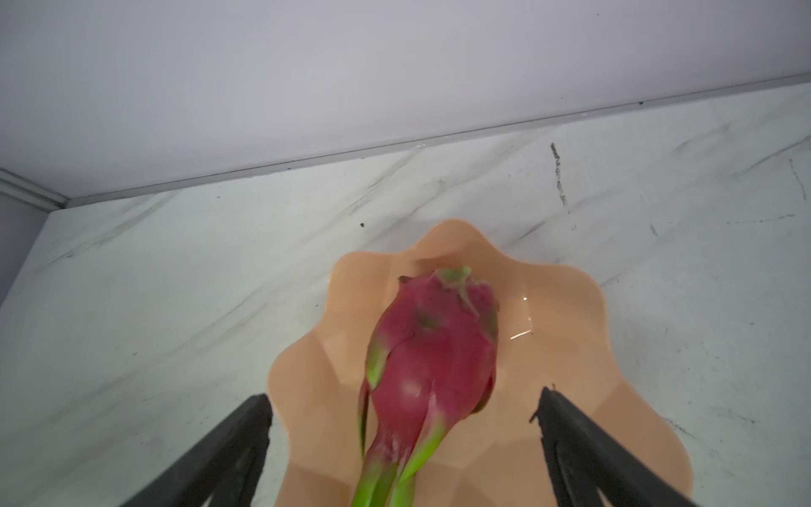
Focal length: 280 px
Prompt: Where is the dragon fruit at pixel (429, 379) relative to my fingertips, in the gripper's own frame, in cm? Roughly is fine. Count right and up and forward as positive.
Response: (2, -5, 6)

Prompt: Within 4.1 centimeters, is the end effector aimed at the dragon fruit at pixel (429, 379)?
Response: No

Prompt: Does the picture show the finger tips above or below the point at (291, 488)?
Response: Above

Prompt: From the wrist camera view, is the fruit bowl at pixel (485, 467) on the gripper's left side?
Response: No

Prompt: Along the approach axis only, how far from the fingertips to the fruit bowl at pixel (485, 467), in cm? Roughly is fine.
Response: 5

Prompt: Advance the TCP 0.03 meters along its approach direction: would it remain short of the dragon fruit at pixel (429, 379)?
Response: Yes

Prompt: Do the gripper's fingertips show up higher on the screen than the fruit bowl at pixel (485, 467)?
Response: Yes

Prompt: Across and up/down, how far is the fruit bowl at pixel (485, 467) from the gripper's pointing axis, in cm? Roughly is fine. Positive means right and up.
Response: (6, -13)

